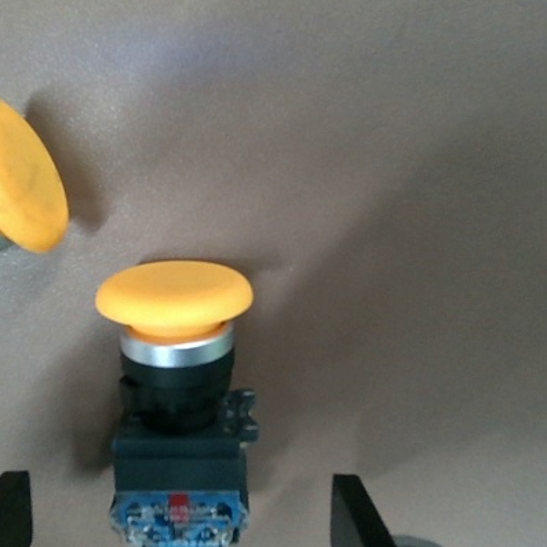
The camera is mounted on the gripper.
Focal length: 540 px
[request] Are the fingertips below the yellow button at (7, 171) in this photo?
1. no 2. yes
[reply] 2
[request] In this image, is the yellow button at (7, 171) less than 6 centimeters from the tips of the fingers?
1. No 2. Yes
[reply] 1
